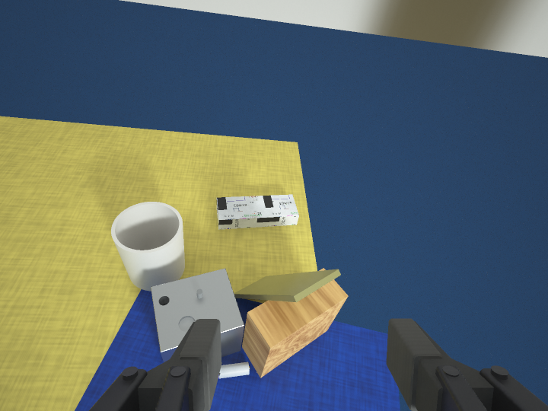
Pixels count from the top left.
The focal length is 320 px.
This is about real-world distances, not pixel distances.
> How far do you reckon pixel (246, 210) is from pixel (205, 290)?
0.199 m.
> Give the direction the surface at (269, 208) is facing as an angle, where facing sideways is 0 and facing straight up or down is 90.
90 degrees.
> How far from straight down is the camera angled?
45 degrees.
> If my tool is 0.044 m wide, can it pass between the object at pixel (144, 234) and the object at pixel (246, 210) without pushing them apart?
Yes.
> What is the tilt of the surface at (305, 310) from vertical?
90 degrees.
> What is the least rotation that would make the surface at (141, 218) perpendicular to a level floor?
2 degrees.
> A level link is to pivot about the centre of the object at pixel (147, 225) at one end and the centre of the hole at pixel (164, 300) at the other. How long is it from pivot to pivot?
0.102 m.
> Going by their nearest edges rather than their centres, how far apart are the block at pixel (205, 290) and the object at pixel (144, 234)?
0.036 m.
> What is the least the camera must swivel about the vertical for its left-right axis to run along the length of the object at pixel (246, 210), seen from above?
11 degrees.
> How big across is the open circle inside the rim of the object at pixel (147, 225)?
0.079 m.
